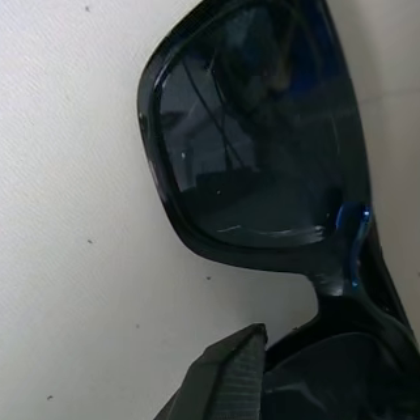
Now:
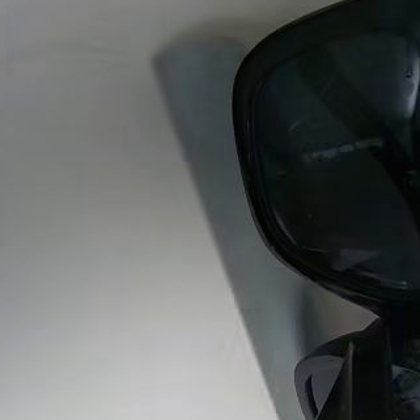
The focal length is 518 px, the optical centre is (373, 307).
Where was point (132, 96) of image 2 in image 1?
out of view
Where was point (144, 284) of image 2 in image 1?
out of view
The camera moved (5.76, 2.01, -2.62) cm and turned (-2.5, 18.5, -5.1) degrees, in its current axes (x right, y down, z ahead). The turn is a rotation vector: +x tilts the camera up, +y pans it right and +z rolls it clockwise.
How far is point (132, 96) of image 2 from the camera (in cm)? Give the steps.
In image 1: out of view, so can't triangulate
Estimated depth ~ 16.4 cm
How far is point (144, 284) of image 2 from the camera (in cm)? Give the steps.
In image 1: out of view, so can't triangulate
Estimated depth ~ 17.6 cm
